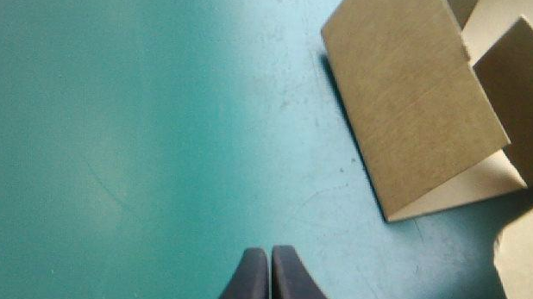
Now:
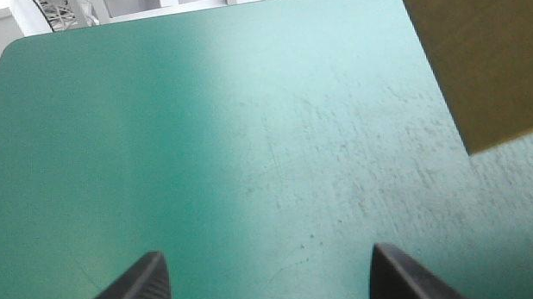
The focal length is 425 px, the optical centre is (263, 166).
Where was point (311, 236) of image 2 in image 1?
[352, 159]
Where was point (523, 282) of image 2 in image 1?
out of view
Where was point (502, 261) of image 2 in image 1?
out of view
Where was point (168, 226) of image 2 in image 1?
[192, 135]
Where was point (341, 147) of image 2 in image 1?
hidden
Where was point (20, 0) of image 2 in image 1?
out of view
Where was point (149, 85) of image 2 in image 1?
out of view
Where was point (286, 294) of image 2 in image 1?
[321, 219]
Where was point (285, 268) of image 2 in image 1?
[321, 191]
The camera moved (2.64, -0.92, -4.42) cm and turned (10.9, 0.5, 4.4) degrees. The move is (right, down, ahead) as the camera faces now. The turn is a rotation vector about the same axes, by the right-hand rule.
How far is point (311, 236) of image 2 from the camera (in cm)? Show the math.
Same point in image 1: (352, 159)
Lens distortion: small
Corrected for the turn = (352, 159) rotated by (-10.9, -0.5, -4.4) degrees = (352, 234)
Parallax in x = 352 - 311 = 41 px
Pixels from centre = 352 - 263 = 89 px
Depth = (focal length * move right - pixels from centre * move ahead) / parallax = (425 * 2.64 - 89 * (-4.42)) / 41 = (1122 - (-393.38)) / 41 = 1515.38 / 41 = 37.0 cm
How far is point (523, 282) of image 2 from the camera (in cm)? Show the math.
Same point in image 1: out of view, so can't triangulate
Depth ~ 33.3 cm
